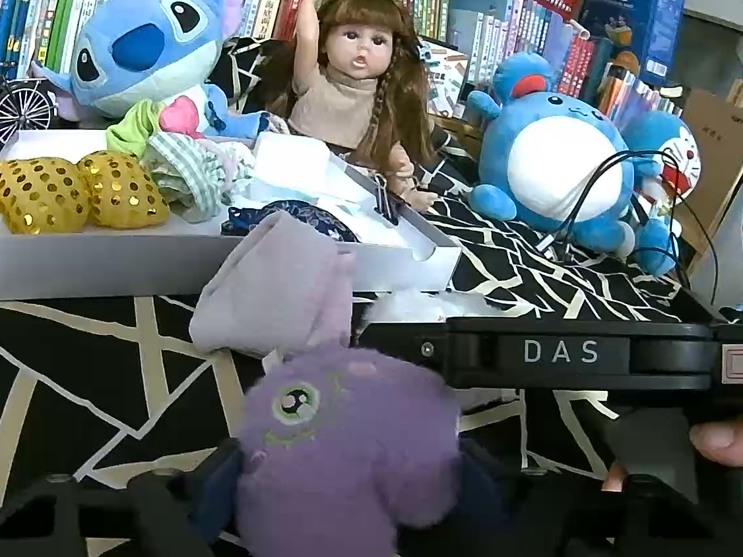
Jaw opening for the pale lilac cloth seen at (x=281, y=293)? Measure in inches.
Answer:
The physical width of the pale lilac cloth seen at (x=281, y=293) comes out to 2.6 in.
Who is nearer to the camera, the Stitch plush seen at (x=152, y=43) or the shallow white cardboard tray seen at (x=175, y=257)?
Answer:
In this photo, of the Stitch plush seen at (x=152, y=43) and the shallow white cardboard tray seen at (x=175, y=257), the one closer to the camera is the shallow white cardboard tray.
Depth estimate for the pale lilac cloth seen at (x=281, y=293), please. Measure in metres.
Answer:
Relative to the camera, the pale lilac cloth seen at (x=281, y=293) sits at a depth of 0.199 m.
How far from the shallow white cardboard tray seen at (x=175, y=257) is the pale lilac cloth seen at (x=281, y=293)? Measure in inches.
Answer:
The 3D distance between the pale lilac cloth seen at (x=281, y=293) and the shallow white cardboard tray seen at (x=175, y=257) comes to 2.8 in.
